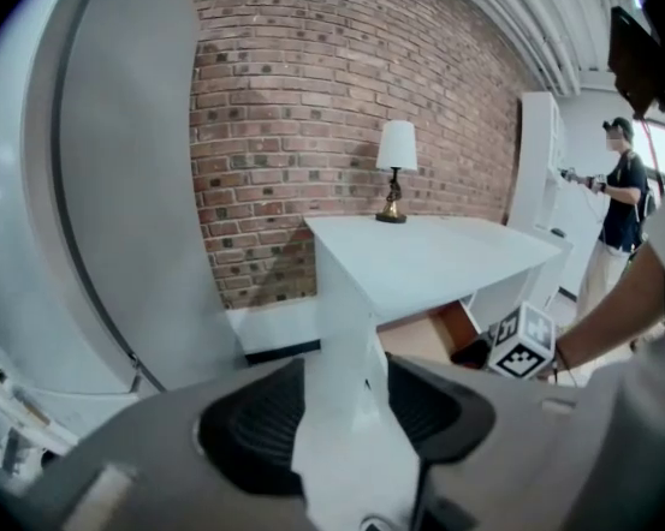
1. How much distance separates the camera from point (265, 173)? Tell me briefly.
Roughly 59.9 cm.
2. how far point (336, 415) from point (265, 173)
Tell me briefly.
Somewhere around 101.6 cm.
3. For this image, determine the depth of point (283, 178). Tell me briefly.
Roughly 62.7 cm.
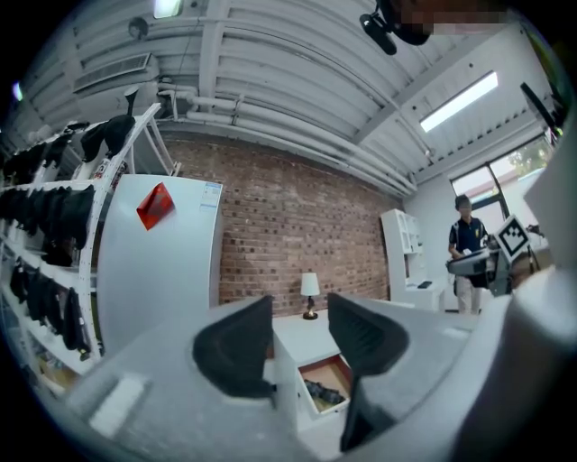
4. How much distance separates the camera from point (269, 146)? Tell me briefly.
Roughly 144.4 cm.
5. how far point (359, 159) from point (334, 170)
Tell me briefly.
Somewhere around 37.3 cm.
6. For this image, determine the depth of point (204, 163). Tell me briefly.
Roughly 108.8 cm.
